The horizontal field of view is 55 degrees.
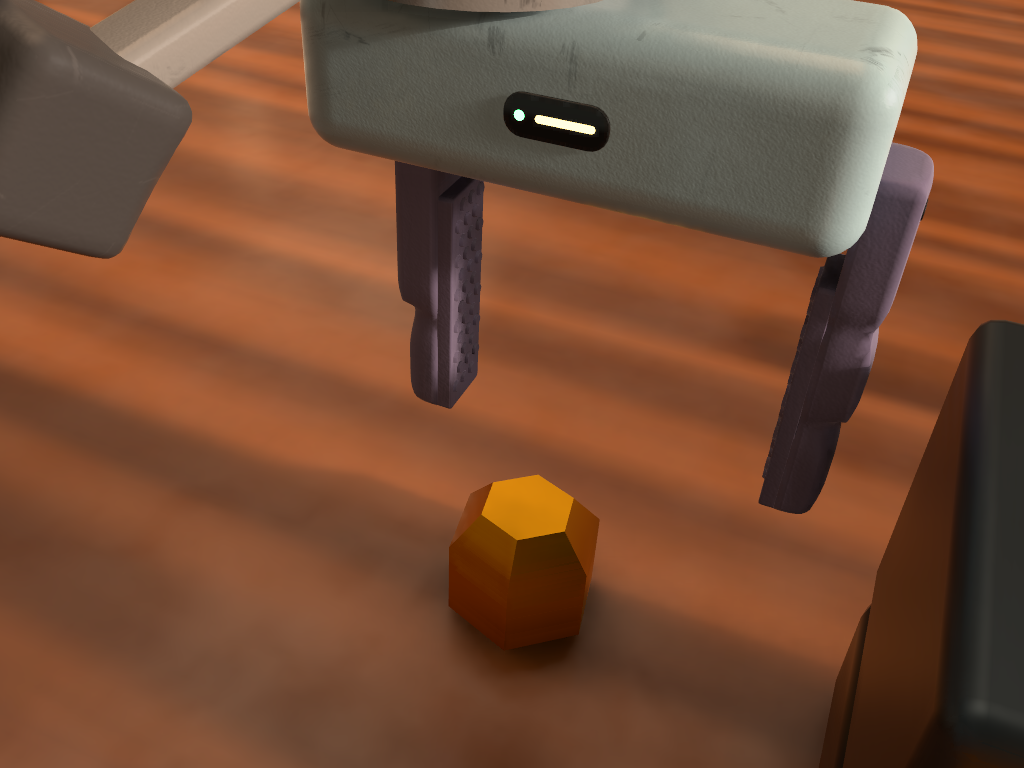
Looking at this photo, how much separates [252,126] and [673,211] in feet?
1.337

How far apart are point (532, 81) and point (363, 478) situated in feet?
0.569

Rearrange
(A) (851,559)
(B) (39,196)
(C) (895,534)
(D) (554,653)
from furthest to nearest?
(A) (851,559), (D) (554,653), (C) (895,534), (B) (39,196)

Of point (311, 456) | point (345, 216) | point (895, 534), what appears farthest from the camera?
point (345, 216)

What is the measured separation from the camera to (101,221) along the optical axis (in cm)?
12.1

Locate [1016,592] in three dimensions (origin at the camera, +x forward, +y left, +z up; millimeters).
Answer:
(129, -66, -27)

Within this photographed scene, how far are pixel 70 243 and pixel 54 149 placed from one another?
0.044 ft

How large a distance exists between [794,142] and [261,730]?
0.592ft

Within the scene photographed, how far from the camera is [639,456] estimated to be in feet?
1.060

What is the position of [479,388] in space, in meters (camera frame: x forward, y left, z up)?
(0.349, 0.012, -0.002)

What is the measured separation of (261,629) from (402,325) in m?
0.149

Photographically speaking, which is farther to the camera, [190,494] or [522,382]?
[522,382]

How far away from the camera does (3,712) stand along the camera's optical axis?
0.777ft

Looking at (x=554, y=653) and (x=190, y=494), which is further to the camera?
(x=190, y=494)

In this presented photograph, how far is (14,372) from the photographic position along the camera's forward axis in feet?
1.127

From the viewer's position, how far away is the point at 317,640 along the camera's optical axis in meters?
0.258

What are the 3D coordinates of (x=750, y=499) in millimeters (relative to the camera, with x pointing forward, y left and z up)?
(309, -75, -36)

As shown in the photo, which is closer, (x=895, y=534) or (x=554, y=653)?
(x=895, y=534)

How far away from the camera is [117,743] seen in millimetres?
232

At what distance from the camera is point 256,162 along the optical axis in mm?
488

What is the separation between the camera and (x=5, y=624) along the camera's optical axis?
0.845ft

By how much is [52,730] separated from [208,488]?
0.086 metres

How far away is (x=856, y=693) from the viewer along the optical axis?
198 millimetres
